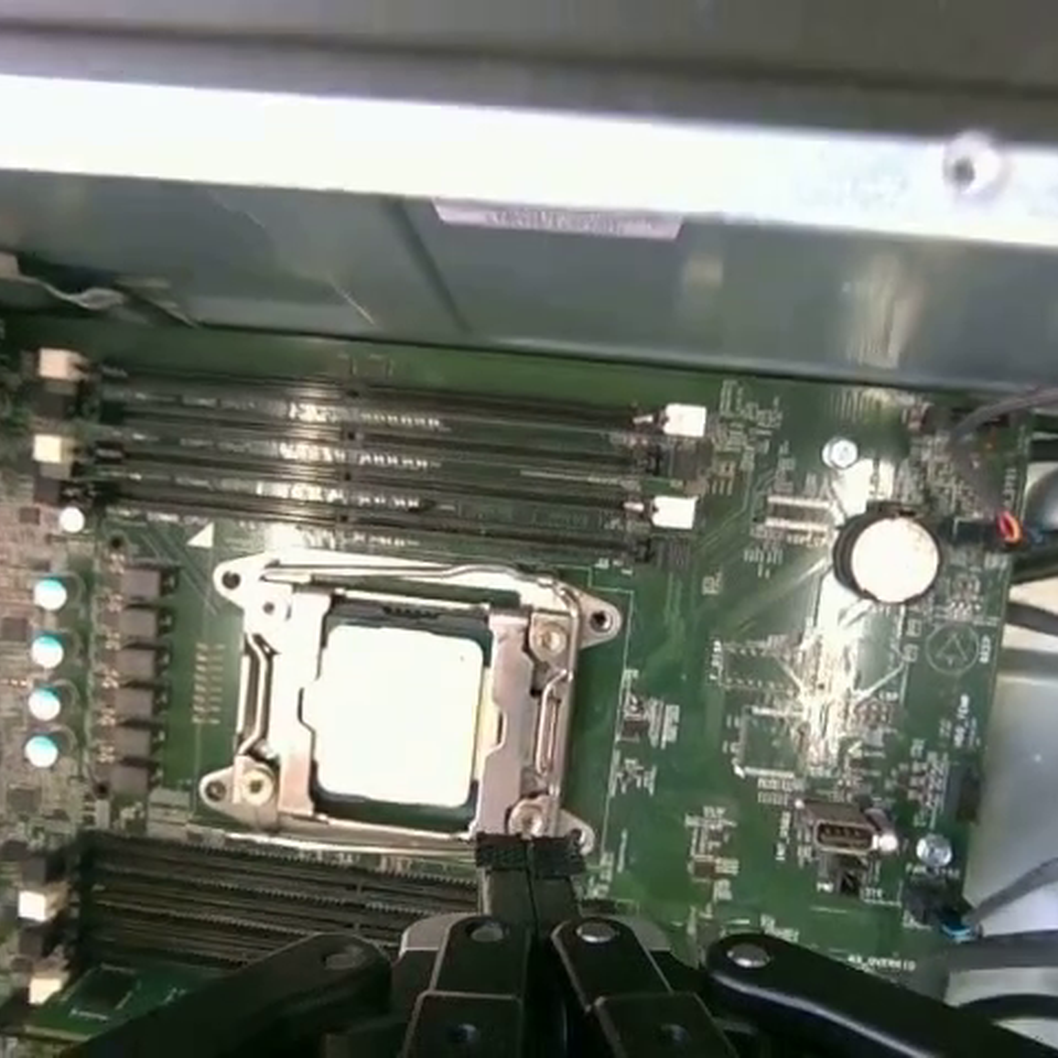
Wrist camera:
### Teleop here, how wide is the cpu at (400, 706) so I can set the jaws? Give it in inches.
1.8 inches

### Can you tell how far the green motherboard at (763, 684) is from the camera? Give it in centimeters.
21.7 centimeters

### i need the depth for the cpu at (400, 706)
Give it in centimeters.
21.6 centimeters

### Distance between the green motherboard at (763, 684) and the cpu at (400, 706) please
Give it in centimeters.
9.1 centimeters

